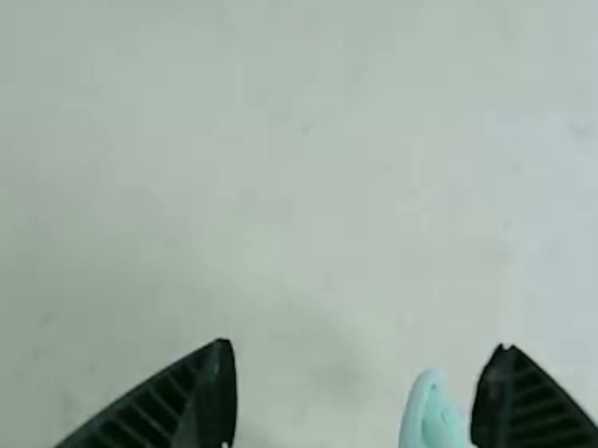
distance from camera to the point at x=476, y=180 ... 12.1 inches
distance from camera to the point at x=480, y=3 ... 13.1 inches
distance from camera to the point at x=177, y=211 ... 12.3 inches
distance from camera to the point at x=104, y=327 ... 11.7 inches
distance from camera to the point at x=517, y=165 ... 12.2 inches
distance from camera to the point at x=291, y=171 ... 12.4 inches
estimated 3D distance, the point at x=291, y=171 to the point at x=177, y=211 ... 2.1 inches
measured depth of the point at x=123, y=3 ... 13.5 inches
